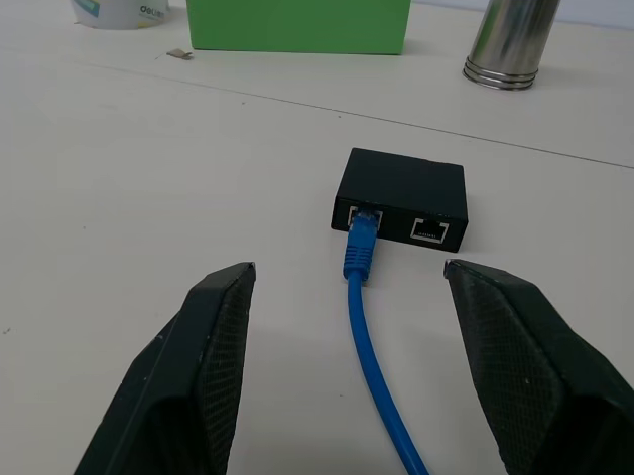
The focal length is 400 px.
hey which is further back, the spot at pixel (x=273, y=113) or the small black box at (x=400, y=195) The spot at pixel (x=273, y=113)
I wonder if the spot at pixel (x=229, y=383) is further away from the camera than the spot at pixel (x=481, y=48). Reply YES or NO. NO
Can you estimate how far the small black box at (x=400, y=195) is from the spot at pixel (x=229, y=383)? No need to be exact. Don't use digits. One hundred twenty-two millimetres
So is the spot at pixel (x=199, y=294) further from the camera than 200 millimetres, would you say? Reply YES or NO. NO
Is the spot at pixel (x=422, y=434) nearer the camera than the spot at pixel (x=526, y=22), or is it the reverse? The spot at pixel (x=422, y=434)
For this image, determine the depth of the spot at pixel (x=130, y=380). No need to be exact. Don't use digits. Sixty-two millimetres
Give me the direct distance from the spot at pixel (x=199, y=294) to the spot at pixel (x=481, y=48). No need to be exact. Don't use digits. Three hundred forty-seven millimetres
